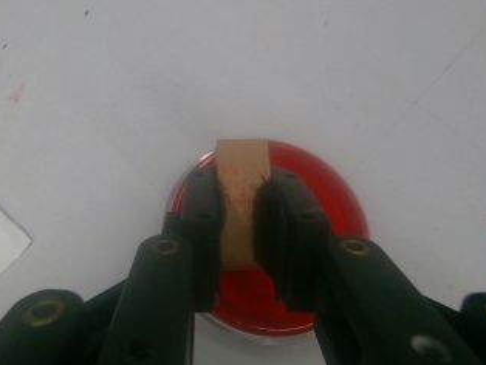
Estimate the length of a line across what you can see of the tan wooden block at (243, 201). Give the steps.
True size ≈ 3.6 cm
Edge pixels: (243, 139), (243, 268)
Size in the image = 268 - 139 = 129 px
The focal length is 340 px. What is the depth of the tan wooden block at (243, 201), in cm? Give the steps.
Distance from the camera = focal length · true size / size in the image = 340 · 3.6 / 129 = 9.5 cm
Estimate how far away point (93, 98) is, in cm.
16.2
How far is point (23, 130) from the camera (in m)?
0.151
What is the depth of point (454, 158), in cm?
16.6
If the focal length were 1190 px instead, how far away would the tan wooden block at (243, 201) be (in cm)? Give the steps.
Distance from the camera = focal length · true size / size in the image = 1190 · 3.6 / 129 = 33.2 cm
